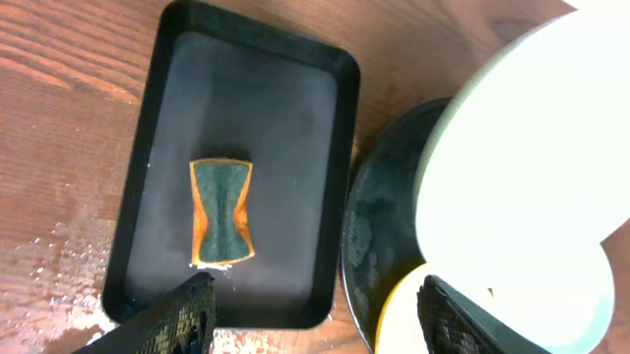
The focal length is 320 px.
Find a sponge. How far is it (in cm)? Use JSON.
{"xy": [221, 212], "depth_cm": 27.6}
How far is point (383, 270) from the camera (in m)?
0.359
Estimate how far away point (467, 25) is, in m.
0.440
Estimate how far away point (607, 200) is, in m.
0.223
